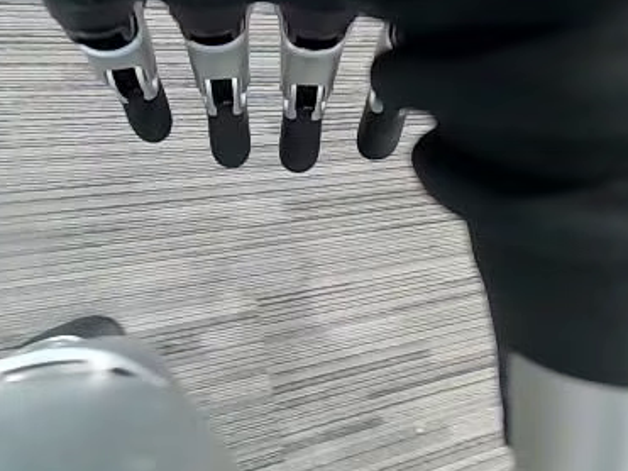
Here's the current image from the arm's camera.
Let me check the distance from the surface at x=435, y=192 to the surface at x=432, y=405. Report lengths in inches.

27.2 inches

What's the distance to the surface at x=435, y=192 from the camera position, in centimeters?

6.3 centimeters

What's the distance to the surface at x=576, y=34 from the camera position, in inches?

1.7 inches

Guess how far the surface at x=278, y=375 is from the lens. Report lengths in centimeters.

61.5 centimeters

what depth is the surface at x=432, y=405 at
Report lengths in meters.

0.702 meters

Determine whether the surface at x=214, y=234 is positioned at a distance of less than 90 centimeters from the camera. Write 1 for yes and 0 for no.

1

